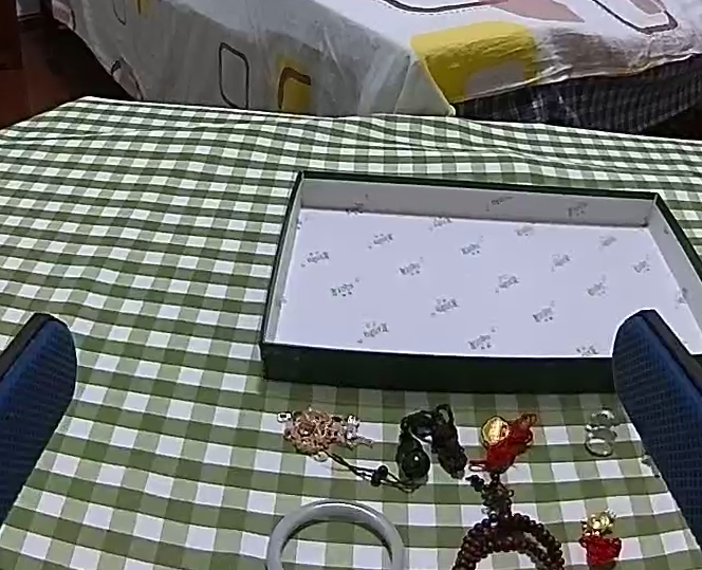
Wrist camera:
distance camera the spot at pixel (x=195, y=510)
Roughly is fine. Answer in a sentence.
Its depth is about 0.34 metres.

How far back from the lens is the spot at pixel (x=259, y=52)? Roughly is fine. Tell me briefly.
0.96 metres, roughly.

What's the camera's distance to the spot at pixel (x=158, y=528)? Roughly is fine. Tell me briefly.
Roughly 0.33 metres.

